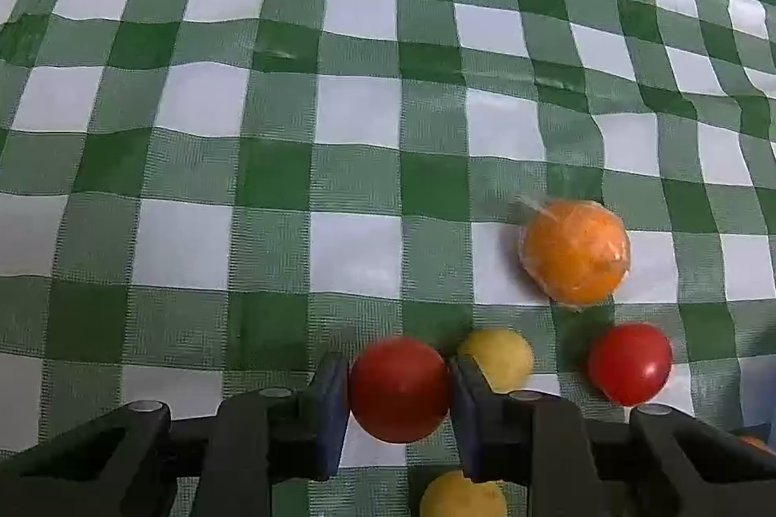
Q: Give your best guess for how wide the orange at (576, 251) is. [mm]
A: 39 mm
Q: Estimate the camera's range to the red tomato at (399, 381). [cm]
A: 14.1 cm
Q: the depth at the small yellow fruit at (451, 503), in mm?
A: 164 mm
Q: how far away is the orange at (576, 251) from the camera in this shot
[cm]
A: 19.9 cm
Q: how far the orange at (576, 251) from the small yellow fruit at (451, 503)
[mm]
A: 94 mm
